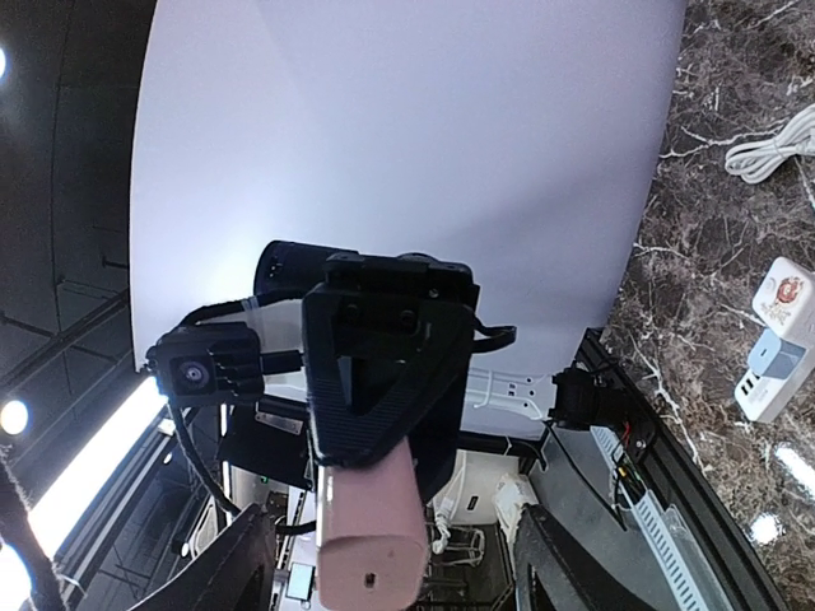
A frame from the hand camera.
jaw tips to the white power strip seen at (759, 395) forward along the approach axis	194mm
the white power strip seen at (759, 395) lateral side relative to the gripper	right
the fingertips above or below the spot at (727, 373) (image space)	below
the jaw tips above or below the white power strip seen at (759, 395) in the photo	below
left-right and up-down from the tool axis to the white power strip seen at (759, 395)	right 361mm, then down 133mm
